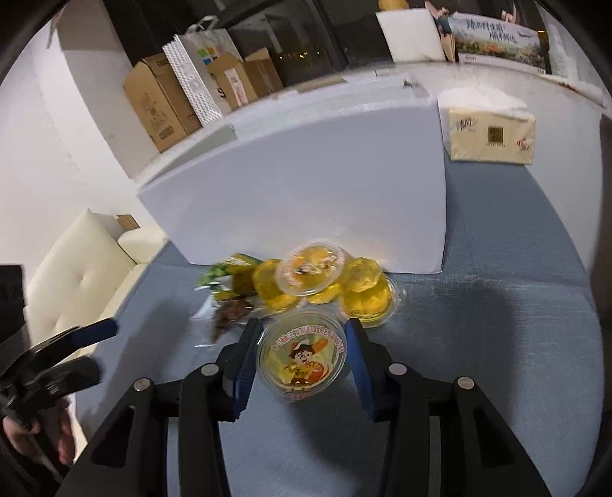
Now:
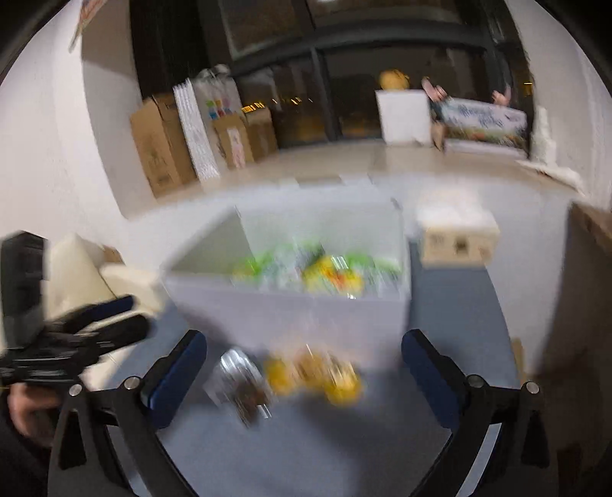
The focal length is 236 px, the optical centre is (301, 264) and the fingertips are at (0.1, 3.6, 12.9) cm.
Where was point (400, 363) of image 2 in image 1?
[442, 260]
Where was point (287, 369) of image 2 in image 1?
[281, 270]
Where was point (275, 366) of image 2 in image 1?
[266, 268]
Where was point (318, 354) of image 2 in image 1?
[324, 248]
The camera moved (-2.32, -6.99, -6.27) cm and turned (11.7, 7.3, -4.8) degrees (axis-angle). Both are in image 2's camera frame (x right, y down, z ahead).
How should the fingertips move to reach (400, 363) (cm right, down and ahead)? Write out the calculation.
Same point in image 1: (442, 260)
Lens distortion: too large to triangulate
Estimated depth: about 22.5 cm
Right of the camera: about 10.8 cm
Down from the camera: about 10.9 cm
From the fingertips = (right, down, depth) - fingertips = (10.8, 10.9, 22.5) - (0.1, 3.6, 12.9) = (10.7, 7.3, 9.6) cm
Is that point where the fingertips would close? no
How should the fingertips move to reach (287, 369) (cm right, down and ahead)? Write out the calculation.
Same point in image 1: (281, 270)
Lens distortion: too large to triangulate
Estimated depth: about 22.1 cm
Right of the camera: about -1.4 cm
Down from the camera: about 10.7 cm
From the fingertips = (right, down, depth) - fingertips = (-1.4, 10.7, 22.1) - (0.1, 3.6, 12.9) = (-1.5, 7.1, 9.2) cm
Is that point where the fingertips would close? no
